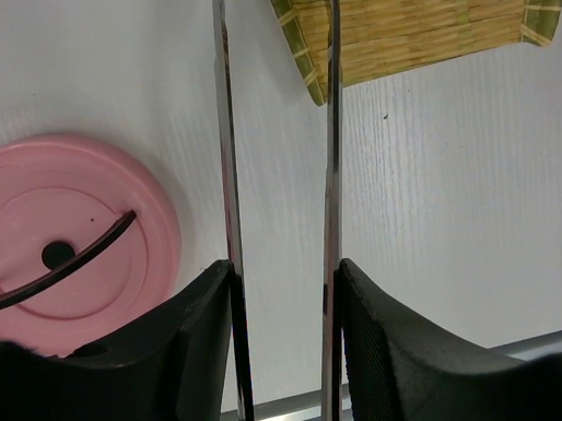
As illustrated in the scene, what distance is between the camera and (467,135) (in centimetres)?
25.3

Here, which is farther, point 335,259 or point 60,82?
point 335,259

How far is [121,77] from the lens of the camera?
21.8cm

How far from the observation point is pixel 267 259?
255 millimetres

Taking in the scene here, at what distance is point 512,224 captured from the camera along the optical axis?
0.897 feet

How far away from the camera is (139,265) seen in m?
0.227

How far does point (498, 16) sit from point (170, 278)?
0.215m

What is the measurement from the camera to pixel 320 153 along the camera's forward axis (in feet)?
0.799

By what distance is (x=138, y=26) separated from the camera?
0.213 metres

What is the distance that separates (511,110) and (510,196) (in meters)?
0.053

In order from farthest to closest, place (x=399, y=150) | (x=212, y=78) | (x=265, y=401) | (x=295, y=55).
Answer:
(x=265, y=401) → (x=399, y=150) → (x=212, y=78) → (x=295, y=55)

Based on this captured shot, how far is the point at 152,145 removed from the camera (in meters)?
0.229

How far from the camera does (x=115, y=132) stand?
224 millimetres

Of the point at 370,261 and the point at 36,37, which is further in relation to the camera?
the point at 370,261

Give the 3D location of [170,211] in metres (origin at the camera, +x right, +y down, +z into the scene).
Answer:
(-0.060, 0.001, 0.231)

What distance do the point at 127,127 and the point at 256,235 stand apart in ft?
0.303

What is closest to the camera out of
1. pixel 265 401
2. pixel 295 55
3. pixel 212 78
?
pixel 295 55

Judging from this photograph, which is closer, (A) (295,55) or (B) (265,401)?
(A) (295,55)

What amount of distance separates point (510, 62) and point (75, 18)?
236mm

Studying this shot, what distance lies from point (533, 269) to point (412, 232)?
94mm

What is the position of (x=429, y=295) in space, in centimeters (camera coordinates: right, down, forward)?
(9.7, 5.6, 27.8)

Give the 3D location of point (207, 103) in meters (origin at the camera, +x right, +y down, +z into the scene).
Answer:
(-0.039, -0.057, 0.227)

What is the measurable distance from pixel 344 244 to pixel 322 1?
0.440 feet
